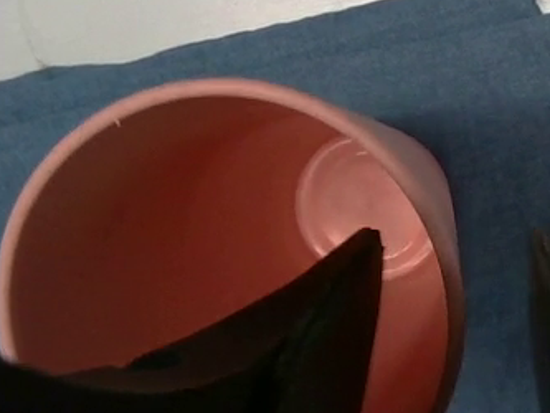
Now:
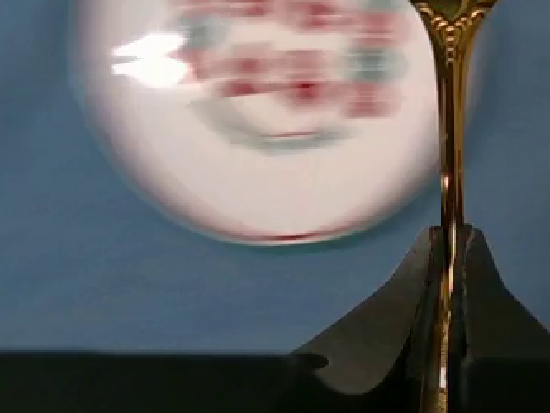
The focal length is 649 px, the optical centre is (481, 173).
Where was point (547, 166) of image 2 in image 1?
out of view
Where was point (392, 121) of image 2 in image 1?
out of view
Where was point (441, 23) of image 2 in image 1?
moved
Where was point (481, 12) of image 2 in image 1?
moved
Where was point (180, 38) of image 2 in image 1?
out of view
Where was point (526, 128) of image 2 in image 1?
out of view
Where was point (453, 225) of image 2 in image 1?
on the gripper
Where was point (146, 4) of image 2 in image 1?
out of view
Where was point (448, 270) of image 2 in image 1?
on the gripper
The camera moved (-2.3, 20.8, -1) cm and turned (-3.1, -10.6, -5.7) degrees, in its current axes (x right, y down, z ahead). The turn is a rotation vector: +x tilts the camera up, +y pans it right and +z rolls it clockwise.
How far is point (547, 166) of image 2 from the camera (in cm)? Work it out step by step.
Same point in image 1: out of view, so can't triangulate
Estimated depth ≈ 28.5 cm
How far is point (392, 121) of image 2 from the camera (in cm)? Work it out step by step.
Same point in image 1: out of view, so can't triangulate
Estimated depth ≈ 29.7 cm
